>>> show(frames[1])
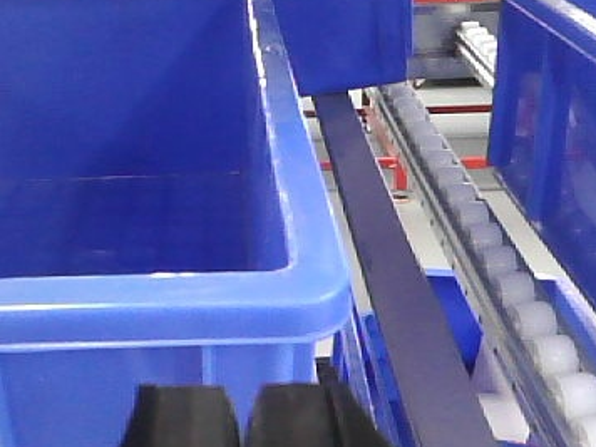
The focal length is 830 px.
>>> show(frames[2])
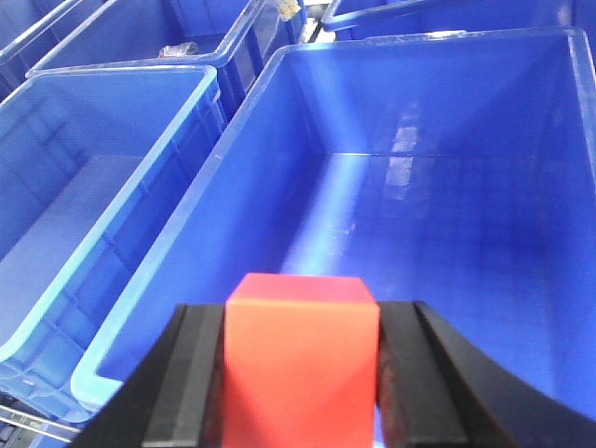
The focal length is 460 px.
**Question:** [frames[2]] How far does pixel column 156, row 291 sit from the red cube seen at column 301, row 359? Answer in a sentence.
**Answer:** Pixel column 156, row 291 lies at a distance from the red cube seen at column 301, row 359 of about 0.300 m.

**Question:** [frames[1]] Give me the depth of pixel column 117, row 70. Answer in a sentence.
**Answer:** The estimated depth of pixel column 117, row 70 from the camera is 0.648 m.

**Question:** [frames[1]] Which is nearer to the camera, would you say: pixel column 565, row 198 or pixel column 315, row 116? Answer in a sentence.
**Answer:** Measured from the camera, the closer of pixel column 565, row 198 and pixel column 315, row 116 is pixel column 565, row 198.

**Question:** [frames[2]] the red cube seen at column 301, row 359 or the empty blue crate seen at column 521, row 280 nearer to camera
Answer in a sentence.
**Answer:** Between the red cube seen at column 301, row 359 and the empty blue crate seen at column 521, row 280, the one closer to the camera is the red cube.

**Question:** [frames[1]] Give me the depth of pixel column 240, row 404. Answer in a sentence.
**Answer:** The depth at pixel column 240, row 404 is 0.235 m.

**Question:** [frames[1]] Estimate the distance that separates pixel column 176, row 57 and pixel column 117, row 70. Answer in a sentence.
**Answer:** The actual distance between pixel column 176, row 57 and pixel column 117, row 70 is close to 0.048 m.

